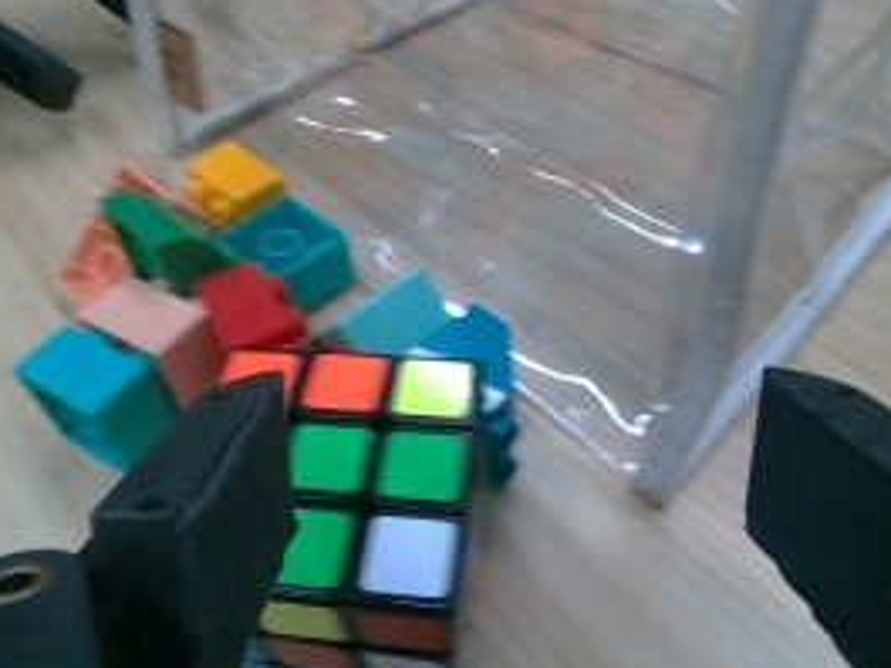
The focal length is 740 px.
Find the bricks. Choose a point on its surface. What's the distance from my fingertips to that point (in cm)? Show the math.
Where the fingertips would meet: pixel (516, 421), depth: about 11.2 cm
Bricks: pixel (200, 271), depth: about 21.3 cm
Ahead = object depth - fingertip depth = 21.3 - 11.2 = 10.1 cm
Right of the fingertips: about -8.3 cm
Down from the fingertips: about -3.6 cm
Total distance = sqrt(ahead^2 + right^2 + down^2) = sqrt(10.1^2 + (-8.3)^2 + (-3.6)^2) = 13.6 cm
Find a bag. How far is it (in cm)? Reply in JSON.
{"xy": [656, 146], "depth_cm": 30.1}
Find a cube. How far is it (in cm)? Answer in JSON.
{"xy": [369, 501], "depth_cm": 13.7}
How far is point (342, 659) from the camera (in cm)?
14.6
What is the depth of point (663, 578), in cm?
18.3
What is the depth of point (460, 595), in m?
0.130
